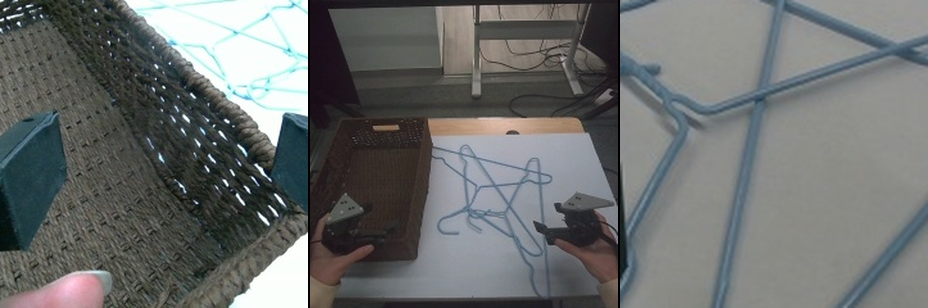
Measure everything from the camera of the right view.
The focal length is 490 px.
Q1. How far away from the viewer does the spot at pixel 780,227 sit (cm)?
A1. Its depth is about 20.0 cm.

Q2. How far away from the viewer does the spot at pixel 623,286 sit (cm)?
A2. Its depth is about 18.3 cm.

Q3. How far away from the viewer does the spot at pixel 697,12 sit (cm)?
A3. Its depth is about 27.1 cm.

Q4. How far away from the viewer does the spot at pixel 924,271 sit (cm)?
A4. Its depth is about 19.3 cm.

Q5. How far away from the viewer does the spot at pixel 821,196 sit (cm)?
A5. Its depth is about 20.9 cm.

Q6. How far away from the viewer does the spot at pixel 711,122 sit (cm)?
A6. Its depth is about 22.9 cm.

